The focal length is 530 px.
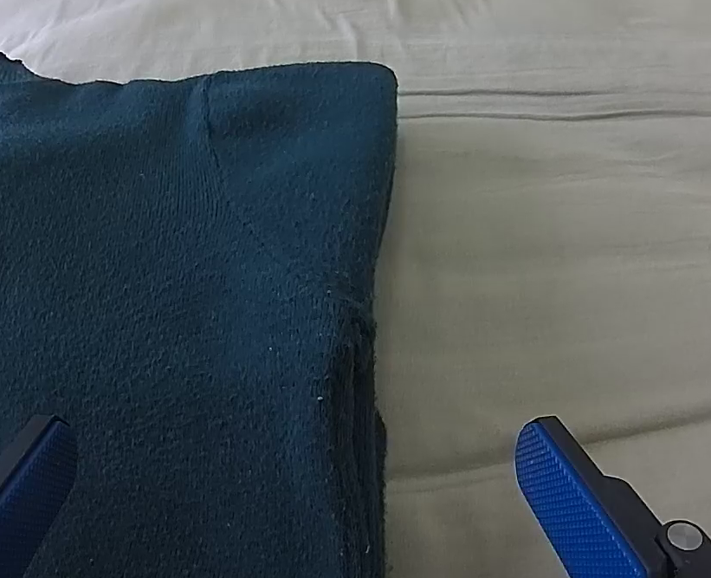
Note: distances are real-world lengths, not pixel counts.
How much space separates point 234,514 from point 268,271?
0.078 meters

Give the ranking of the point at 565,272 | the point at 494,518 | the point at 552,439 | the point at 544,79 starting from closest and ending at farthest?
1. the point at 552,439
2. the point at 494,518
3. the point at 565,272
4. the point at 544,79

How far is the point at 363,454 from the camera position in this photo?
5.49 inches

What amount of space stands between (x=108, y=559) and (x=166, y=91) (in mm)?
202

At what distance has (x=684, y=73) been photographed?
22.8 centimetres

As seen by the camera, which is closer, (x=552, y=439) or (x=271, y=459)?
(x=552, y=439)

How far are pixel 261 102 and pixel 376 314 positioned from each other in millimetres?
115

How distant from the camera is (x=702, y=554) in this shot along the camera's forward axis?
6.3 centimetres

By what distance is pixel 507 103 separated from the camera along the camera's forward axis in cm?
21.8

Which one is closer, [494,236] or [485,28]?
[494,236]

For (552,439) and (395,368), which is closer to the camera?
(552,439)

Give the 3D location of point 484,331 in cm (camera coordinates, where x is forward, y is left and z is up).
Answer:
(16.2, -4.0, -1.3)

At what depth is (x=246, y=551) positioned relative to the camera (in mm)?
125

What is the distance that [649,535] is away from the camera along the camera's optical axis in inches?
2.77

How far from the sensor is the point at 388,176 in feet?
0.632

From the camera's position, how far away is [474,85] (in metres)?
0.226

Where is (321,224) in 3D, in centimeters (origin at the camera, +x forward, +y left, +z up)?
(18.1, 1.1, 2.2)

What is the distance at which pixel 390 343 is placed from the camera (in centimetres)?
16.2

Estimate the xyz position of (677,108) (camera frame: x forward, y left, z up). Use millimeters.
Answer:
(212, -158, 84)

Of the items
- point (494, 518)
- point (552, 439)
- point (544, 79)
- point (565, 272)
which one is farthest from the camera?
point (544, 79)

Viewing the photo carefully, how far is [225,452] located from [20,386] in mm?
73

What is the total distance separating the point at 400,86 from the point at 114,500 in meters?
0.201

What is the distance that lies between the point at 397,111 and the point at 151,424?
0.153 metres
